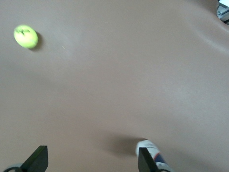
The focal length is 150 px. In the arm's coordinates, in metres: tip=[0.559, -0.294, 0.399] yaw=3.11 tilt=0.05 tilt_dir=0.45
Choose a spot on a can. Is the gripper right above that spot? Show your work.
Can: at (152, 149)
Where the gripper would land: (104, 102)
Offset right in the picture ≈ 0.157 m
Offset up in the picture ≈ -0.148 m
Picture right, in the arm's axes = (cos(yaw), sin(yaw)) = (cos(3.11), sin(3.11)) = (-1.000, 0.032)
Picture up, in the arm's axes = (-sin(yaw), cos(yaw)) = (-0.032, -1.000)
Move = offset right × picture right + offset up × picture up = 0.157 × (-1.000, 0.032) + (-0.148) × (-0.032, -1.000) = (-0.152, 0.153) m
New position = tip + move = (0.559, -0.294) + (-0.152, 0.153) = (0.407, -0.141) m
Distance to move = √((-0.152)² + 0.153²) = 0.216 m
Lined up (within 0.02 m)? 0.216 ≥ 0.02, so no
